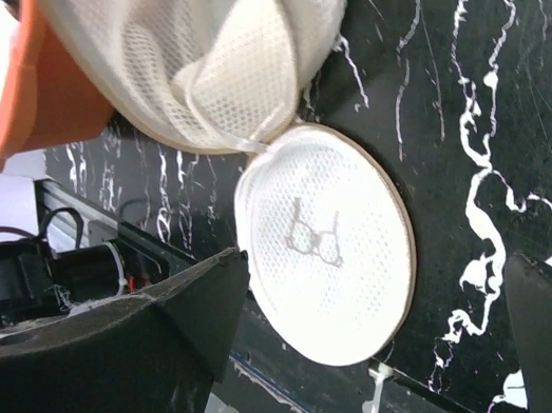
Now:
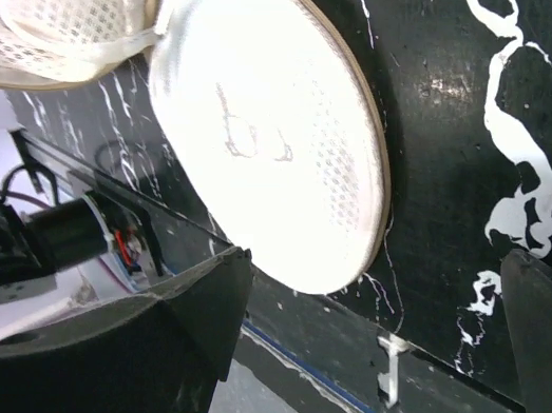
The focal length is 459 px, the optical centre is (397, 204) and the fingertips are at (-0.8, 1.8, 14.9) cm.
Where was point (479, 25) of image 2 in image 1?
[468, 158]
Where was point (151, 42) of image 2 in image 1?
[257, 151]
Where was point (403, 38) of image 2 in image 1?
[422, 158]
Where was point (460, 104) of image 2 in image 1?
[453, 201]
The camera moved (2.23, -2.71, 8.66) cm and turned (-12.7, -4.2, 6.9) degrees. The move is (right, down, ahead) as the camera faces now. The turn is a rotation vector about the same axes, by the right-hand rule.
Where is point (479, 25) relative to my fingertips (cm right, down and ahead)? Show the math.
In image 1: (468, 158)
Lens distortion: small, but the shift is too small to rely on once the turn is undone
Depth ≈ 13.0 cm
Right of the camera = (x − centre x) × depth ÷ focal length = (479 − 397) × 13.0 ÷ 459 = 2.3 cm
Down from the camera = (y − centre y) × depth ÷ focal length = (25 − 204) × 13.0 ÷ 459 = -5.1 cm
From the fingertips = (right, down, depth) − fingertips = (2.3, -5.1, 13.0) − (-0.8, 1.8, 14.9) = (3.1, -6.9, -1.9) cm
If I closed now, would that point be between the fingertips? no
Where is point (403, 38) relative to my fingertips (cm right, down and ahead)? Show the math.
In image 1: (422, 158)
Lens distortion: small
Without the rotation = (422, 158) rotated by (12.7, 4.2, -6.9) degrees = (446, 46)
Shift in x = 446 − 403 = 43 px
Pixels from centre = 446 − 397 = 49 px
Depth = (focal length × move right − pixels from centre × move ahead) ÷ shift = (459 × 2.23 − 49 × 8.66) ÷ 43 = (1023.57 − 424.34) ÷ 43 = 599.23 ÷ 43 = 13.9 cm
Right of the camera = (x − centre x) × depth ÷ focal length = (403 − 397) × 13.9 ÷ 459 = 0.2 cm
Down from the camera = (y − centre y) × depth ÷ focal length = (38 − 204) × 13.9 ÷ 459 = -5.0 cm
From the fingertips = (right, down, depth) − fingertips = (0.2, -5.0, 13.9) − (-0.8, 1.8, 14.9) = (1.0, -6.8, -1.0) cm
If I closed now, would that point be between the fingertips? no
